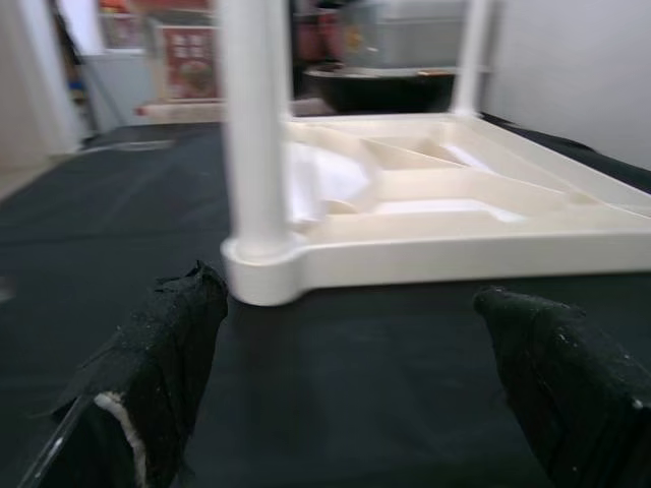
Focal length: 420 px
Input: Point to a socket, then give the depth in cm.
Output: This image doesn't seem to have a socket in it.
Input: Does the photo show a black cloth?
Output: Yes.
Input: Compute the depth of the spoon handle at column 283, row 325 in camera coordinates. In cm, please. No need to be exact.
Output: The camera can't see the spoon handle from here.
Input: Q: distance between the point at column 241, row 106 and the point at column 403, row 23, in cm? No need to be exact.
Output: Going straight from the point at column 241, row 106 to the point at column 403, row 23 covers 74 cm.
